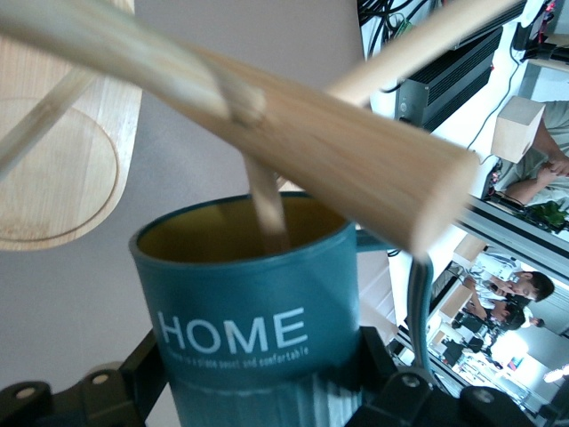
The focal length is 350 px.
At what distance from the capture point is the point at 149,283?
0.103 metres

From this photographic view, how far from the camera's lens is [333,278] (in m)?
0.105

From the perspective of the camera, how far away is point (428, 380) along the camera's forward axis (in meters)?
0.110

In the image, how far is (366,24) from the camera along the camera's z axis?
0.462 m

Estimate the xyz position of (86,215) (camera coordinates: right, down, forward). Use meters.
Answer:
(-0.184, -0.002, 0.314)

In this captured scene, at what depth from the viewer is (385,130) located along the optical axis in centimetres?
7.2

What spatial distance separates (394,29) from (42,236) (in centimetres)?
51.7

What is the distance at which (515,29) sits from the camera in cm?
82.2

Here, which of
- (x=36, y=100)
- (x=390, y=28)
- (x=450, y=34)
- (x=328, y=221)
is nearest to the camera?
(x=450, y=34)

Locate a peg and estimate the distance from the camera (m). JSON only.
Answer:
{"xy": [267, 201], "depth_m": 0.112}

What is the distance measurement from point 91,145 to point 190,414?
9.95 inches

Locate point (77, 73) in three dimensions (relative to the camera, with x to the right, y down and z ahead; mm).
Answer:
(-99, -68, 162)

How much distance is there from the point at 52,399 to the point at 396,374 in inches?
4.16

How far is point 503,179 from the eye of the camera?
1.500m

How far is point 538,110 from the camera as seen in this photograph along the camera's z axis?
1.059 m

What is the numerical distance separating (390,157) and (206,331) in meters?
0.069

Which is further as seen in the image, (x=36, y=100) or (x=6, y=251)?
(x=6, y=251)

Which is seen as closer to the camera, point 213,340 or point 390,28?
point 213,340
